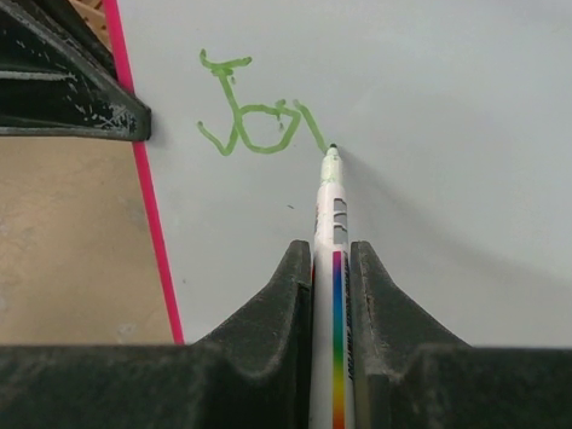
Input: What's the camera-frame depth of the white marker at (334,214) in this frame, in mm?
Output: ~160mm
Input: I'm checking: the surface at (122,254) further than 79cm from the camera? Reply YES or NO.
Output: NO
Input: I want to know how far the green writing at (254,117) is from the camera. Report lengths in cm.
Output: ~21.2cm
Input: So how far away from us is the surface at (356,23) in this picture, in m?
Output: ~0.184m
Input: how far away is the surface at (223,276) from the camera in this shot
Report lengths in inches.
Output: ~10.2in
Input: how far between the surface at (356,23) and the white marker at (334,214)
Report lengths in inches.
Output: ~2.9in
